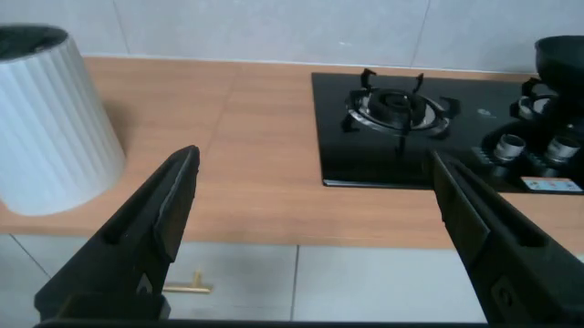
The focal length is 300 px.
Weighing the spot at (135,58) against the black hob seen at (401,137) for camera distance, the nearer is the black hob seen at (401,137).
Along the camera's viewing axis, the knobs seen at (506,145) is 538 mm out.
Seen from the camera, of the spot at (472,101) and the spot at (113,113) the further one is the spot at (472,101).
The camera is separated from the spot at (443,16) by 772 mm.
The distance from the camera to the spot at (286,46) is 812 mm.
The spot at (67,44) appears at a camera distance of 338 mm.
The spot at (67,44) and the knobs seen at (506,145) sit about 683 mm from each other.
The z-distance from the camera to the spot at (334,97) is 673 mm.
